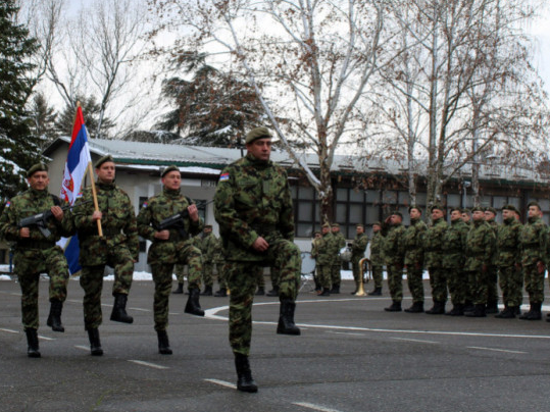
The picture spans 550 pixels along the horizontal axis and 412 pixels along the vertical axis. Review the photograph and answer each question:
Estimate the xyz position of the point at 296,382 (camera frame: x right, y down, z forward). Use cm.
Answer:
(18, 145, 730)

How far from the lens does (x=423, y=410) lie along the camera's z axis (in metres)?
6.12

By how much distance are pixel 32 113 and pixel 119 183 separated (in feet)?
15.8

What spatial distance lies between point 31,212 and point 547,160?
27.6 metres

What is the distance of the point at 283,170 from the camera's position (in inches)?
282

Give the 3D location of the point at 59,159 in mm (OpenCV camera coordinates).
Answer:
(-11275, -2435, 46779)

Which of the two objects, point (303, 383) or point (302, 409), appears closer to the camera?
point (302, 409)

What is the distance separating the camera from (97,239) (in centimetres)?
932

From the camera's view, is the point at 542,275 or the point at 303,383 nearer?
the point at 303,383

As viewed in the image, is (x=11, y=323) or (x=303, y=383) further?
(x=11, y=323)

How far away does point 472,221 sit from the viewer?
16.5 metres

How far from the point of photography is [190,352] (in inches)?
372

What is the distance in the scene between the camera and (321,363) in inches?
337

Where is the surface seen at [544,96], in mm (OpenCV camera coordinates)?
(10179, -4144, 33320)

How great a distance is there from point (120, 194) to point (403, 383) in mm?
3960

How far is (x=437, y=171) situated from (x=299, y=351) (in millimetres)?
26021

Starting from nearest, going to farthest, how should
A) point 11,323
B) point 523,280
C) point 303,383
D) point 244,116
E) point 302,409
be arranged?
point 302,409
point 303,383
point 11,323
point 523,280
point 244,116

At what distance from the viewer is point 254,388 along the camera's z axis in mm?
6743

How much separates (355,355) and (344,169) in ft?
115

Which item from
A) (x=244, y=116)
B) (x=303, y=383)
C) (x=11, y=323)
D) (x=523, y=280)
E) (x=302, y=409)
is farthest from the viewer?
(x=244, y=116)

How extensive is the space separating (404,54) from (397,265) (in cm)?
1885

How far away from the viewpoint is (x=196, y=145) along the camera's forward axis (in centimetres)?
5074

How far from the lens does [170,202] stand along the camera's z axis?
9.67 m
